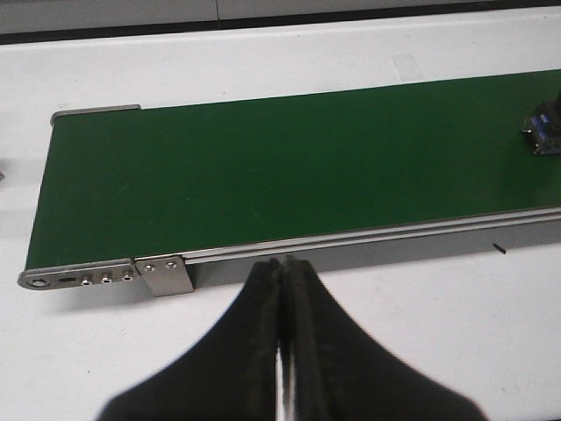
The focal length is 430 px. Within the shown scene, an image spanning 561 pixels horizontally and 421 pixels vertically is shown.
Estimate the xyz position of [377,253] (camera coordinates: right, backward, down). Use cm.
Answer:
(8.8, -39.2, 5.7)

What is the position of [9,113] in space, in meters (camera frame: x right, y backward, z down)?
(-0.303, -0.483, -0.086)

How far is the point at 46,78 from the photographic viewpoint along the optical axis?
51.3 cm

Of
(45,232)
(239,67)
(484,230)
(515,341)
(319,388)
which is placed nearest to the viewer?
(319,388)

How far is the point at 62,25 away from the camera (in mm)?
546

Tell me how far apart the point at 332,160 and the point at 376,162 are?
0.037 m

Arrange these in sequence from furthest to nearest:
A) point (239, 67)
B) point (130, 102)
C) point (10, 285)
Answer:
point (239, 67), point (130, 102), point (10, 285)

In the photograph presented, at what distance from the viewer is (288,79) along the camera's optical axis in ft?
1.699

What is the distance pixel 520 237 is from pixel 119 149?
36.9 cm

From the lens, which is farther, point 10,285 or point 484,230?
point 484,230

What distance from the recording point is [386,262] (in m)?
0.388

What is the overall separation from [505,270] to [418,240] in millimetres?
77

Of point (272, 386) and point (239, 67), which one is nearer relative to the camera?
point (272, 386)

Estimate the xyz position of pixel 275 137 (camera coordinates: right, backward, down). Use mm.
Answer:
(-5, -377, -47)

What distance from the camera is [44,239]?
0.320m

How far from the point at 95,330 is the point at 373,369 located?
0.339 metres

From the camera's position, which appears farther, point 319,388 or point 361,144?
point 361,144

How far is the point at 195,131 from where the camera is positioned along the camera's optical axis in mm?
380

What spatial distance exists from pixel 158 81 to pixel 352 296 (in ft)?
1.099

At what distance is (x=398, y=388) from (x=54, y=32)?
0.620 metres

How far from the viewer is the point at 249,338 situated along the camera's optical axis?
0.261 feet

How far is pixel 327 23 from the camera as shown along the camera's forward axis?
57.6 centimetres

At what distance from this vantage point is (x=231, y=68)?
1.725 ft
